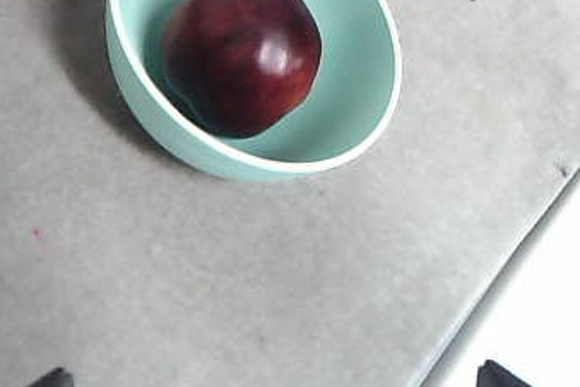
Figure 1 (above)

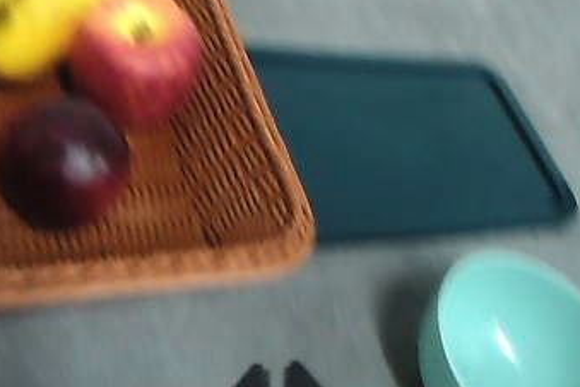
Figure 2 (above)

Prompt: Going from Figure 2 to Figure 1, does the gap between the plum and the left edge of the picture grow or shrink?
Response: Grow

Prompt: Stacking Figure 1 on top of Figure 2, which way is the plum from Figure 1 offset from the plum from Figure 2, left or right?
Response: Right

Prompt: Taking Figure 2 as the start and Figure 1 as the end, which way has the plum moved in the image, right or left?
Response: Right

